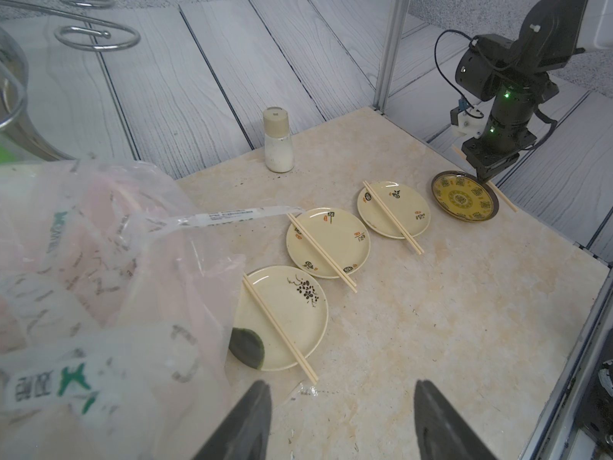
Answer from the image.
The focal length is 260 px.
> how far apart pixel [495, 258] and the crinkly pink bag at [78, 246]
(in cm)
57.4 centimetres.
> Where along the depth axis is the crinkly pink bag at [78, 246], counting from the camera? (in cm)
16.8 centimetres.
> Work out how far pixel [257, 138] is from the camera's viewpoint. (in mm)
638 millimetres.
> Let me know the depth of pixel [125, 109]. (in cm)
46.8 centimetres.
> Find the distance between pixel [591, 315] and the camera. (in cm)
38.6 centimetres.
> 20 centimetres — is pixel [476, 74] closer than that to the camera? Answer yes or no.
No.
